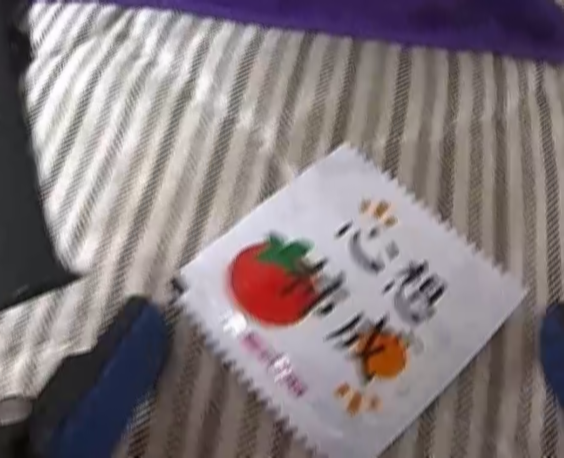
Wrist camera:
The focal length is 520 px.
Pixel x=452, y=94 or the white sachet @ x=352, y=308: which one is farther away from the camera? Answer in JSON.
{"value": "pixel x=452, y=94"}
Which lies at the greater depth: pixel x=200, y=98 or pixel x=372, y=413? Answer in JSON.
{"value": "pixel x=200, y=98"}
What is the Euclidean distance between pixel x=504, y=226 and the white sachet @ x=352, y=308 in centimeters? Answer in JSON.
{"value_cm": 4.8}
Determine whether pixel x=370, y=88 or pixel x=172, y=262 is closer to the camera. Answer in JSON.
{"value": "pixel x=172, y=262"}
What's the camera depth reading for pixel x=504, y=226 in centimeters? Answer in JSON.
{"value_cm": 13.2}
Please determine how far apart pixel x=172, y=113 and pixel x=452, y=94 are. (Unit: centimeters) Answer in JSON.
{"value_cm": 8.6}
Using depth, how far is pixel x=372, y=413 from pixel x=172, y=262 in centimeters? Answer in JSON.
{"value_cm": 6.1}
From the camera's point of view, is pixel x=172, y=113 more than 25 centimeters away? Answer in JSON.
{"value": false}
